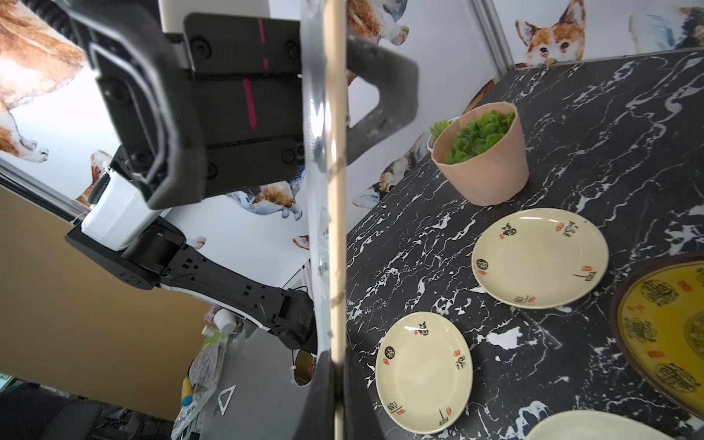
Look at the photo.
<question>Along the viewing direction, how far away is the point at (402, 165)?</question>
<answer>about 74.8 cm</answer>
<question>How far does the point at (476, 36) lie from the point of view of this shot?</question>
<answer>about 64.2 cm</answer>
<question>Please report the distance between the lens and the point at (262, 120).</question>
<answer>about 11.4 cm</answer>
<question>Is the distance from the camera to the point at (491, 251) smaller than the distance from the camera to the point at (420, 157)?</question>
<answer>yep</answer>
<question>Depth reading at the point at (263, 32)?</question>
<answer>about 10.4 cm</answer>
